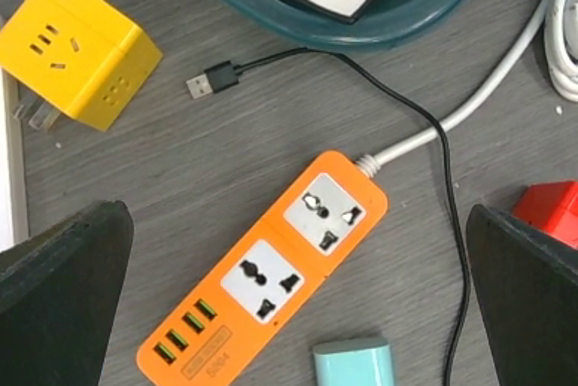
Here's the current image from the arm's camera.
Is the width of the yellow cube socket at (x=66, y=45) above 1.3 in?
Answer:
yes
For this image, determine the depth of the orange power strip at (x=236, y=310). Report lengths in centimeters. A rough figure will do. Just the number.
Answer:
31
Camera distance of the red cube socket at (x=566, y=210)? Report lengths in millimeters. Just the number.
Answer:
294
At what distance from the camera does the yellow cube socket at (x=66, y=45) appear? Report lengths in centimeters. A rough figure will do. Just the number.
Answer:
30
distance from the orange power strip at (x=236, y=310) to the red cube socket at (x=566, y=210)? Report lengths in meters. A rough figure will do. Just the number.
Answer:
0.18
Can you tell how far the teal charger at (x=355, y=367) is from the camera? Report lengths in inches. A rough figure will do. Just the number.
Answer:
12
